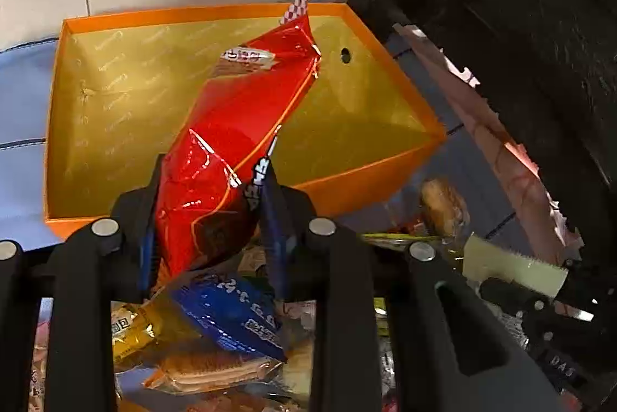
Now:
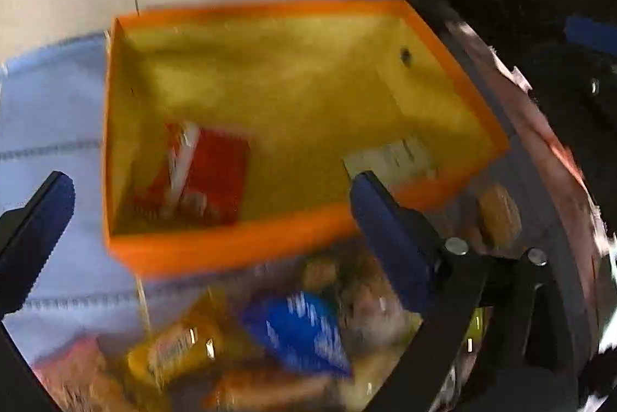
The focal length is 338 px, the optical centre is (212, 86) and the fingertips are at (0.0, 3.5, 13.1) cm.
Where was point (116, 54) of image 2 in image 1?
[62, 55]
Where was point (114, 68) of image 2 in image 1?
[59, 68]
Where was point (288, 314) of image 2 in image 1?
[219, 299]
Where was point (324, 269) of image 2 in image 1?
[256, 256]
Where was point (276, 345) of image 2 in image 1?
[210, 330]
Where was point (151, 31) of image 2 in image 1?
[97, 34]
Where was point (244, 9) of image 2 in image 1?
[185, 13]
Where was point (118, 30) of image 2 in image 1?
[66, 33]
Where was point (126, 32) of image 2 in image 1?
[73, 35]
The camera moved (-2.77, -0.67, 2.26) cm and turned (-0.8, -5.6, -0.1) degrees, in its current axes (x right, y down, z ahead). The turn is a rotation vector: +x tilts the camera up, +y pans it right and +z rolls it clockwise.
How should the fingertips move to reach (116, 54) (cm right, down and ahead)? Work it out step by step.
Same point in image 1: (62, 55)
Lens distortion: too large to triangulate
Depth ≈ 31.1 cm
Right of the camera ≈ -9.2 cm
Down from the camera ≈ -3.0 cm
From the fingertips = (right, down, depth) - fingertips = (-9.2, -3.0, 31.1) - (0.0, 3.5, 13.1) = (-9.2, -6.5, 18.0) cm
Would the fingertips close on that exact spot? no
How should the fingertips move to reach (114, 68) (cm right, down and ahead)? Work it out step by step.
Same point in image 1: (59, 68)
Lens distortion: too large to triangulate
Depth ≈ 30.3 cm
Right of the camera ≈ -9.1 cm
Down from the camera ≈ -1.7 cm
From the fingertips = (right, down, depth) - fingertips = (-9.1, -1.7, 30.3) - (0.0, 3.5, 13.1) = (-9.1, -5.2, 17.2) cm
Would the fingertips close on that exact spot? no
